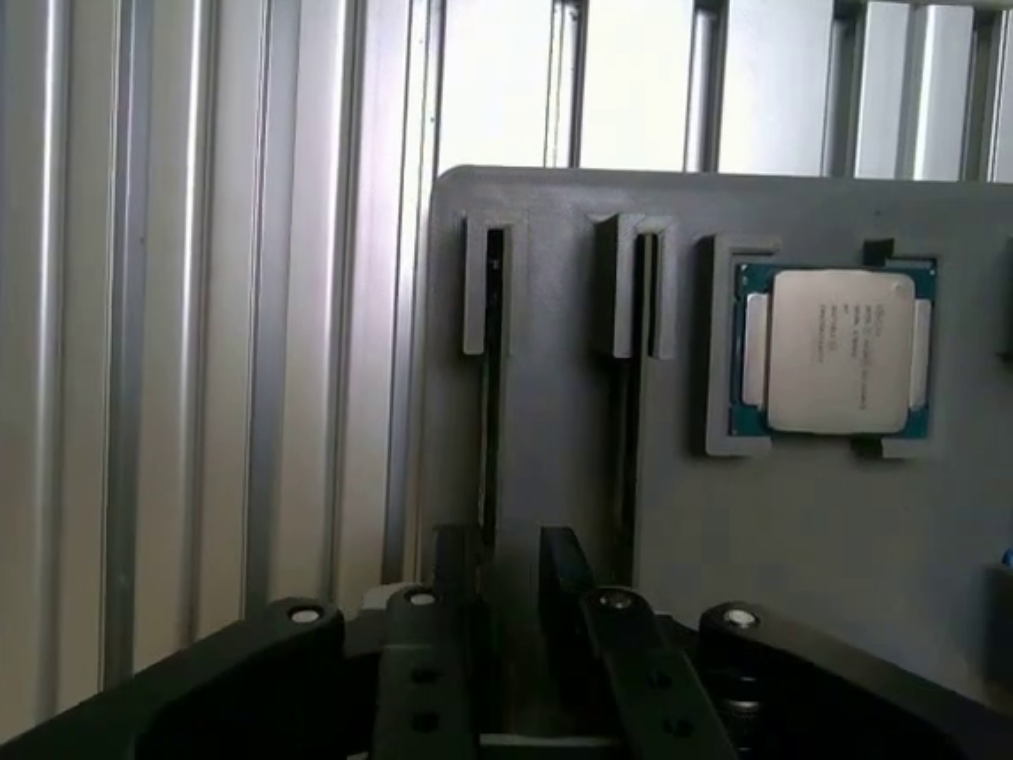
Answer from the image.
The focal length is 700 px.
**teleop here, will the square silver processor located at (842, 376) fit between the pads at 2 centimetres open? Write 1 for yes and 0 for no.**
0

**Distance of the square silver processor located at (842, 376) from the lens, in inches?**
Estimated at 7.0 inches.

